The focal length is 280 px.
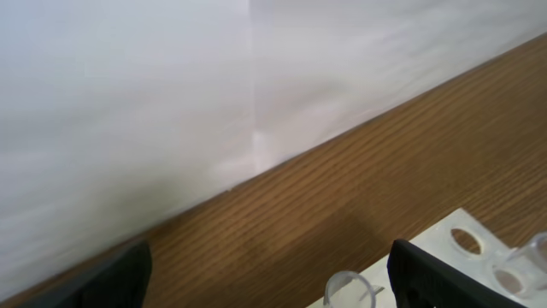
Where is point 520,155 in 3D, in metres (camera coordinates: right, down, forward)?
(0.283, 0.001, 0.308)

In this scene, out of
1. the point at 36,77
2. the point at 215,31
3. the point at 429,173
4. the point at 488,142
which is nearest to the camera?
the point at 36,77

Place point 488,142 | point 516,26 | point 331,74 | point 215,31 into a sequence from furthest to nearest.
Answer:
point 516,26 > point 488,142 > point 331,74 > point 215,31

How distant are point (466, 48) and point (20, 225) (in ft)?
1.71

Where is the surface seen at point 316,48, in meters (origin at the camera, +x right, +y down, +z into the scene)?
(0.041, -0.090, 0.234)

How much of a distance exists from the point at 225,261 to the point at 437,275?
0.19m

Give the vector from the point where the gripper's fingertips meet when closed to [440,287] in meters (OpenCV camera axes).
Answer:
(0.043, -0.003, -0.028)

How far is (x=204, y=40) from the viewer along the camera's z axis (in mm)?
177

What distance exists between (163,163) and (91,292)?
6.51 inches

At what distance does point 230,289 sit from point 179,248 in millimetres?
60

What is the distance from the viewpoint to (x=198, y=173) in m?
0.25

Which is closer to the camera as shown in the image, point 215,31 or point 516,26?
point 215,31

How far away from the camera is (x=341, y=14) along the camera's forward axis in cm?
22.5

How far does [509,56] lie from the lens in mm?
456

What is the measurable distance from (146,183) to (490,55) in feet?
1.75

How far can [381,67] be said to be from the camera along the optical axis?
0.30m

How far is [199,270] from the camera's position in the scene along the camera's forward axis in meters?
0.23

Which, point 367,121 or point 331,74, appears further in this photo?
point 367,121

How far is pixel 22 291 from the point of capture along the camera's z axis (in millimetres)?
225

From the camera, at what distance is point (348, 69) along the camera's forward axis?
0.895ft

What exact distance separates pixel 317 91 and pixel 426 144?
0.16m

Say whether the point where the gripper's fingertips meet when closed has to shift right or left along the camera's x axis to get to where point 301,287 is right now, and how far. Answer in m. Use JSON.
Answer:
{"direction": "right", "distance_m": 0.026}

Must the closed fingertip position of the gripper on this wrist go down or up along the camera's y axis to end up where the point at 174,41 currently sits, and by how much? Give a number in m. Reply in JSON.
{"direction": "up", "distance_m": 0.105}

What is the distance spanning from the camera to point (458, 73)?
416 mm

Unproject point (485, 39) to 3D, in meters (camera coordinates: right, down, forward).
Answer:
(0.312, -0.165, 0.395)

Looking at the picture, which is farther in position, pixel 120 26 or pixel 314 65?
pixel 314 65

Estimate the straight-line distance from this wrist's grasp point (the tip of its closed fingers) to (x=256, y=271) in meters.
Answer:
0.15
